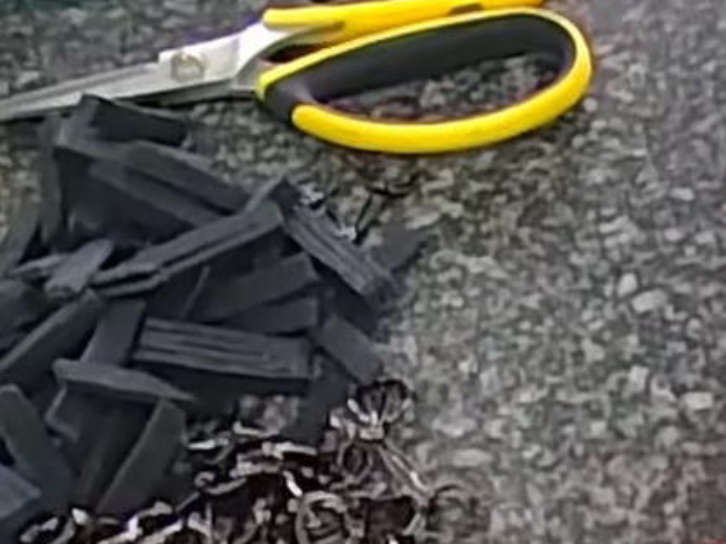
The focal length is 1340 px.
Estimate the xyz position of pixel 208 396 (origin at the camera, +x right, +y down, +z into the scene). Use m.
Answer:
(-0.042, 0.033, 0.363)

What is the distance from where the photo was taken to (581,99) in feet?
1.378

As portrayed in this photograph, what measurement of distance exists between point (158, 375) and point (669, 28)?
204mm

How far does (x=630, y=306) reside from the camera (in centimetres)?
37.0

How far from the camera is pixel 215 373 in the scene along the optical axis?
1.190ft

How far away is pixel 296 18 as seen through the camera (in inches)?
17.62

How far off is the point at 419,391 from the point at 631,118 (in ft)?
0.384

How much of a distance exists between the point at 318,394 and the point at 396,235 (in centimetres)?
6.0

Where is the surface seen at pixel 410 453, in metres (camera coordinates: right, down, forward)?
(0.012, 0.047, 0.350)

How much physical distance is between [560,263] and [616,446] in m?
0.061

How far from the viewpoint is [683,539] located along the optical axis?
32.6 cm

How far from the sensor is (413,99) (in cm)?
43.5

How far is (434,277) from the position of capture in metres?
0.388

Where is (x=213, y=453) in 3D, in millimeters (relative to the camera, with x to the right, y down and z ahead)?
(-39, 48, 354)

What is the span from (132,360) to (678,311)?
14.9 cm

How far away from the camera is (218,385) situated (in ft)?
1.191

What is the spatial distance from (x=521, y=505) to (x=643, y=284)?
76 mm

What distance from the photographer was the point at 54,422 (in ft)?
1.121
